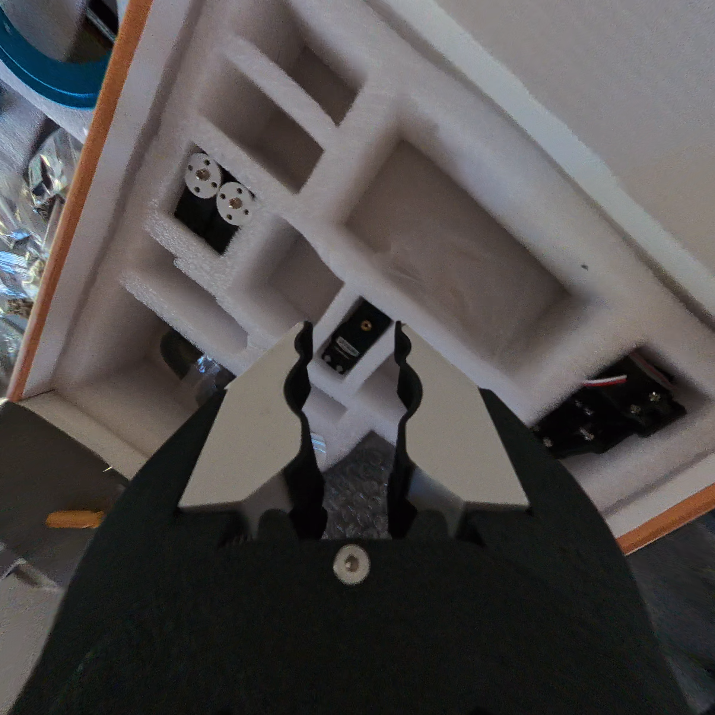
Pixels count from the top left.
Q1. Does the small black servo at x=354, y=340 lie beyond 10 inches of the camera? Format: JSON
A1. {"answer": false}

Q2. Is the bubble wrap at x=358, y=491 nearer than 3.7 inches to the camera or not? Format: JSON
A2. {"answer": false}

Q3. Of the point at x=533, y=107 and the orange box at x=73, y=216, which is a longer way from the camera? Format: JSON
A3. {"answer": "orange box at x=73, y=216"}

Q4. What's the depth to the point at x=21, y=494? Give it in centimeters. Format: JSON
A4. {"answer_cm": 36.2}

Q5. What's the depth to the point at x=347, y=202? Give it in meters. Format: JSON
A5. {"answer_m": 0.170}

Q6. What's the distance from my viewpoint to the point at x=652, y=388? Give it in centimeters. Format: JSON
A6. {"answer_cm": 15.3}

